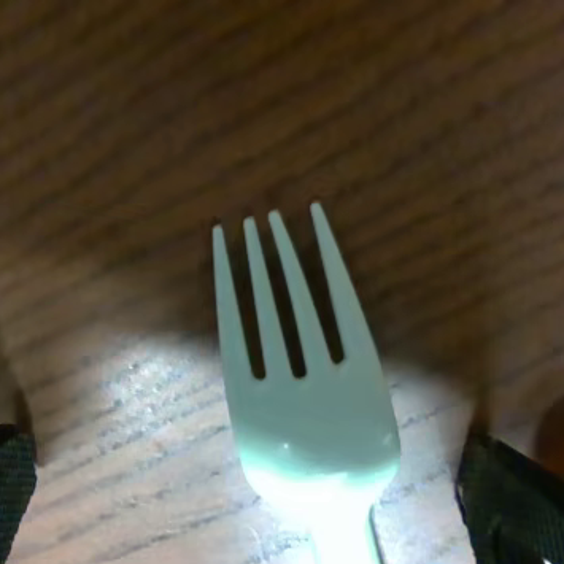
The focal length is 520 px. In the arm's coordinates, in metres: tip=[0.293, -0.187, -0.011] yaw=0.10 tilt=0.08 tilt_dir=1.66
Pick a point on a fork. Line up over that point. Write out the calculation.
Fork: pixel (313, 421)
Going straight down, the gripper lands at: (242, 462)
Offset right in the picture: about 0.012 m
Offset up in the picture: about 0.017 m
Picture right, in the arm's axes = (cos(yaw), sin(yaw)) = (cos(0.10), sin(0.10)) = (0.995, 0.100)
Picture up, in the arm's axes = (-sin(yaw), cos(yaw)) = (-0.100, 0.995)
Move = offset right * picture right + offset up * picture up = 0.012 * (0.995, 0.100) + 0.017 * (-0.100, 0.995) = (0.010, 0.018) m
Target = tip + move = (0.293, -0.187) + (0.010, 0.018) = (0.303, -0.169) m
Distance to move = sqrt(0.010^2 + 0.018^2) = 0.021 m
Lined up already (within 0.02 m)? 0.021 >= 0.02, so no
